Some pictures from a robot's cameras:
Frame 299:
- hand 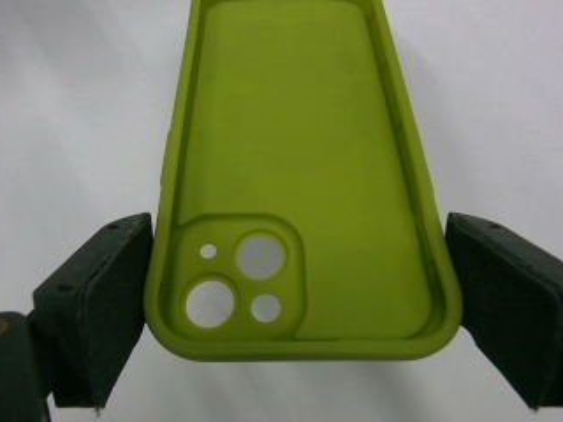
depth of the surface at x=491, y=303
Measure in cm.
7.9

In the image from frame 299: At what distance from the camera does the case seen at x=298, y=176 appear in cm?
10.3

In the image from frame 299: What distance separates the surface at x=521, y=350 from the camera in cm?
7.2

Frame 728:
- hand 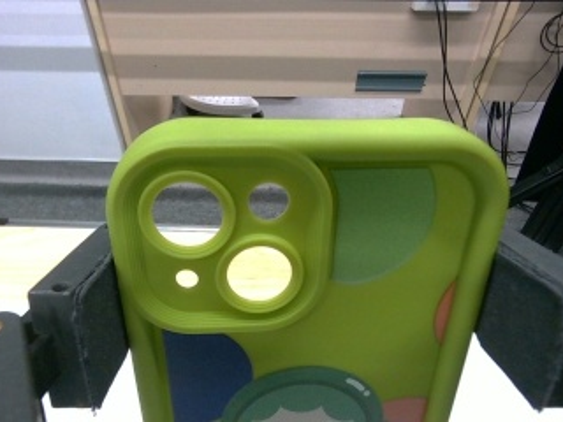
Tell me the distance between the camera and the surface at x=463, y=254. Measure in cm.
7.8

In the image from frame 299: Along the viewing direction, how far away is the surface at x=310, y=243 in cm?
9.4

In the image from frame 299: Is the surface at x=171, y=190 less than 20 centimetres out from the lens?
yes

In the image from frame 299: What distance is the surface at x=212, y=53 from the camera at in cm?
13.9

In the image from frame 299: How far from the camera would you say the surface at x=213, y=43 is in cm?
14.4

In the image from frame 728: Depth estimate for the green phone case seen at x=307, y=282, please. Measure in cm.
7.6

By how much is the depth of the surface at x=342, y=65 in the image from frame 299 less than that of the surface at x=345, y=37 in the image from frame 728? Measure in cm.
100.4

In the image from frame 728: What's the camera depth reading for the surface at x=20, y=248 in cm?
33.1

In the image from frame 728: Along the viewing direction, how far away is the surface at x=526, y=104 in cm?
141.0

